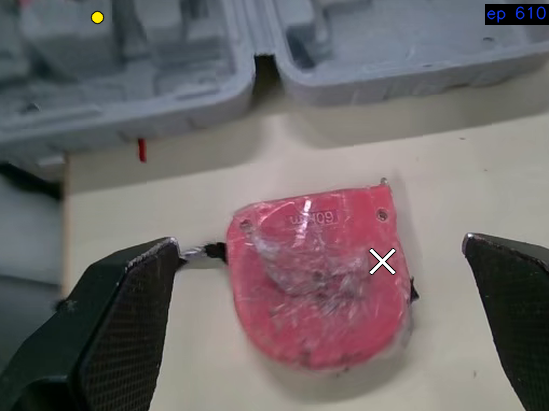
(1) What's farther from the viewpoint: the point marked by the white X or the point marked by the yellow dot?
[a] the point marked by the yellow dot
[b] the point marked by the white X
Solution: a
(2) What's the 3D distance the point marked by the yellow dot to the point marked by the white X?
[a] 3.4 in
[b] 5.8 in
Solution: b
